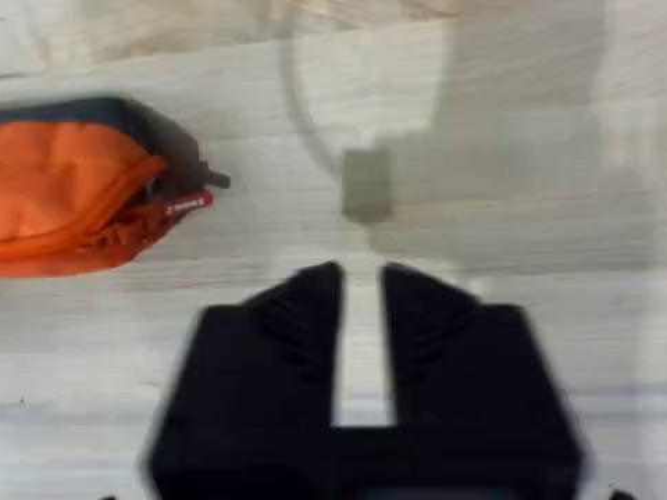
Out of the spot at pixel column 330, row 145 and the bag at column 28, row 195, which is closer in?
bag at column 28, row 195

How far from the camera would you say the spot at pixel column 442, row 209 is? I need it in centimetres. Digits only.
26.9

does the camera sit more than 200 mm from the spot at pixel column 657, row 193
yes

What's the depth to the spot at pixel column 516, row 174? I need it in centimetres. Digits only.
25.4

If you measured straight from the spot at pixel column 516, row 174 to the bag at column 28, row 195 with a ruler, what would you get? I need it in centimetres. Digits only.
22.6

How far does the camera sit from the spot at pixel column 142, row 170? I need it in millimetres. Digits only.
243

